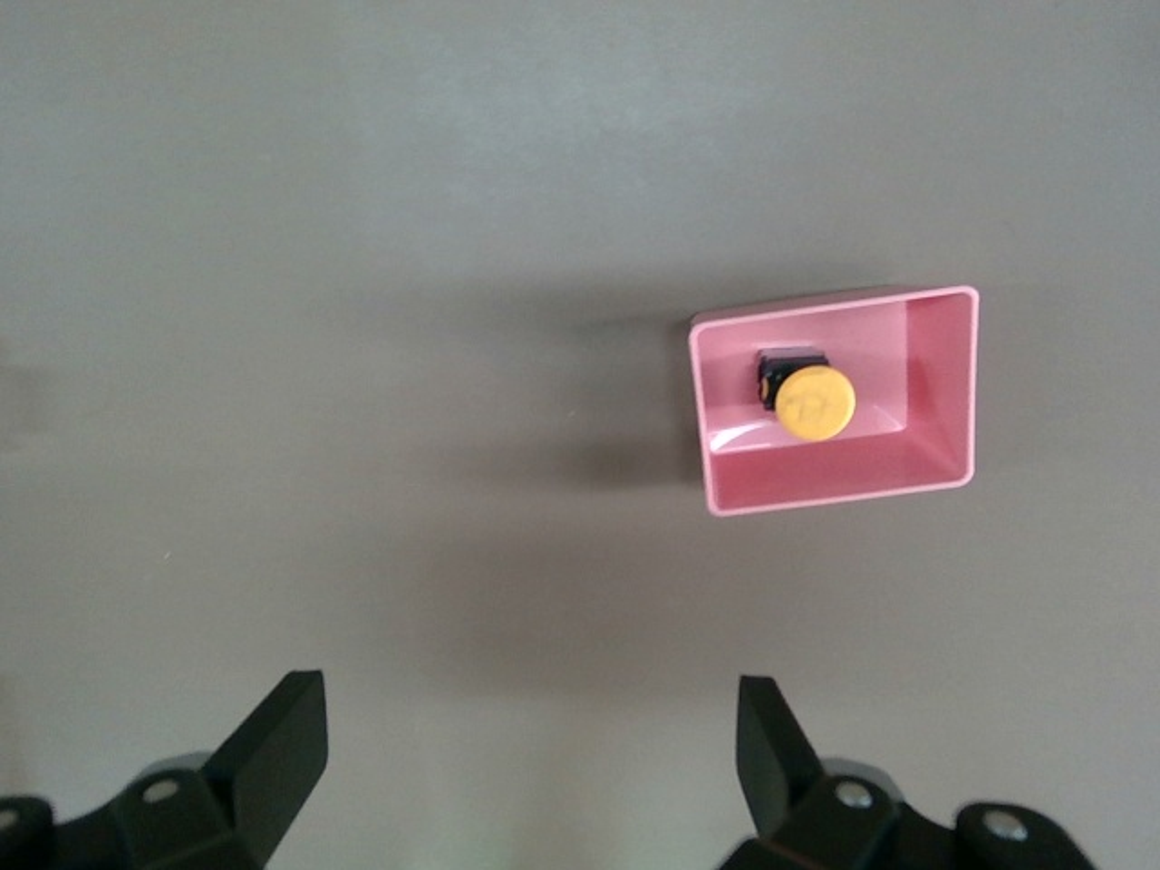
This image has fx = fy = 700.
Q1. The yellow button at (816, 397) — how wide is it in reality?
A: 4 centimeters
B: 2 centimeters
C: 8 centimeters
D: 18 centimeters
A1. A

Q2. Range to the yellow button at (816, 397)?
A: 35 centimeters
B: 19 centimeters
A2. A

